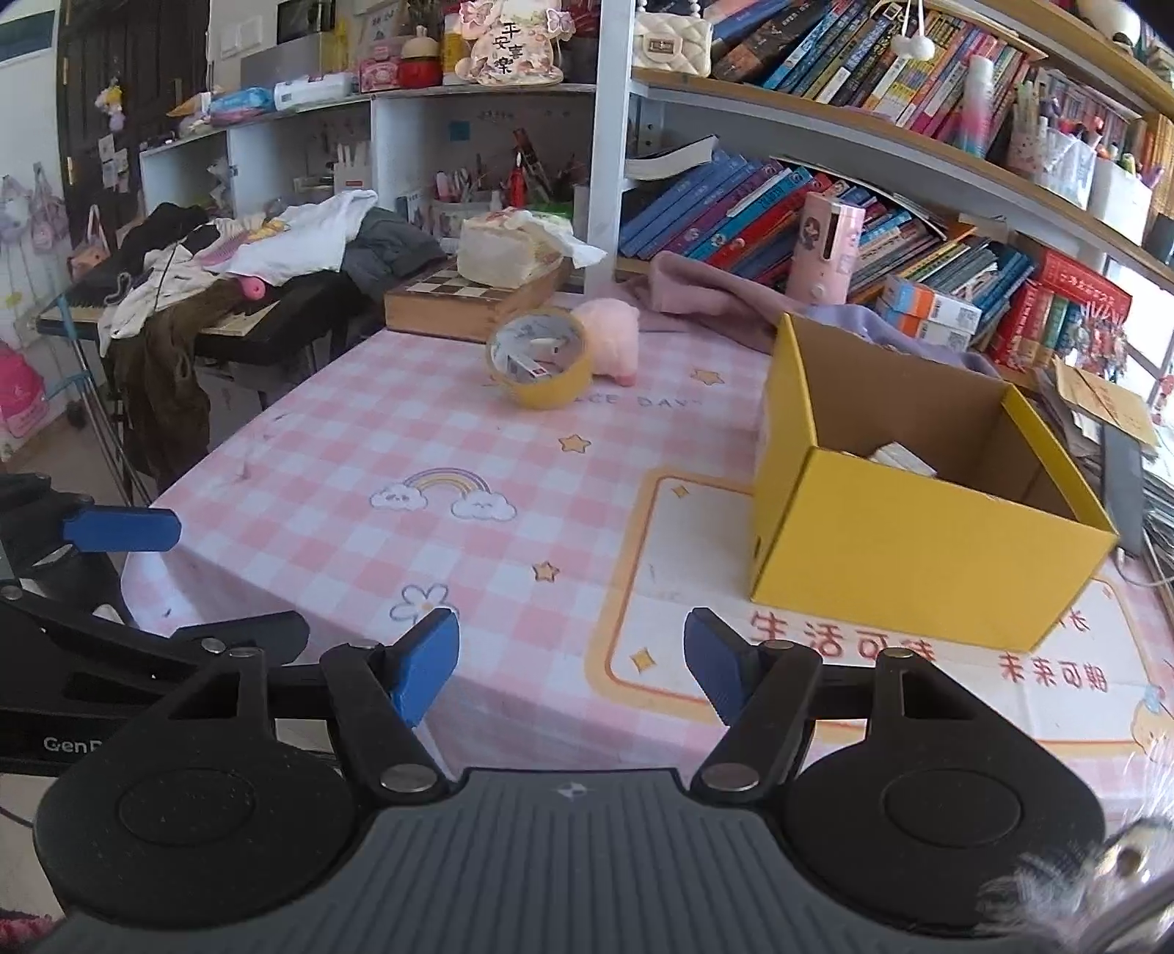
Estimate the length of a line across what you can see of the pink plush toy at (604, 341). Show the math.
Real size ≈ 7.4 cm
Endpoints: (604, 375), (605, 297)
Size in the image = √((605 − 604)² + (375 − 297)²) = 78 px
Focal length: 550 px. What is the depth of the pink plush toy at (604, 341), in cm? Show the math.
Distance from the camera = focal length × real size / size in the image = 550 × 7.4 / 78 = 52.2 cm
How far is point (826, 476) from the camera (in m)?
0.254
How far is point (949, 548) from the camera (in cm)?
25.4
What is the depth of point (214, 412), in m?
1.156
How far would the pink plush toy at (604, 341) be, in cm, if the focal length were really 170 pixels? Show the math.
Distance from the camera = focal length × real size / size in the image = 170 × 7.4 / 78 = 16.1 cm
